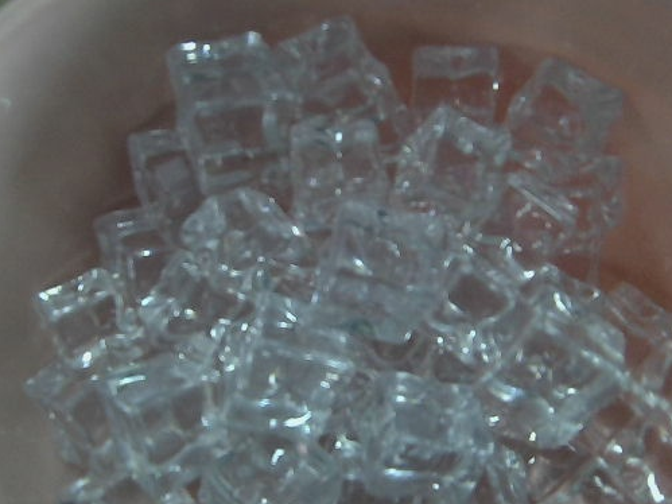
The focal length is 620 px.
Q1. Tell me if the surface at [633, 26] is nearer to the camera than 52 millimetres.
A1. No

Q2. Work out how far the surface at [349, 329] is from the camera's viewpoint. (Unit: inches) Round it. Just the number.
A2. 5

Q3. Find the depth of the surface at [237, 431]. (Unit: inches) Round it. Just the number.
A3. 5

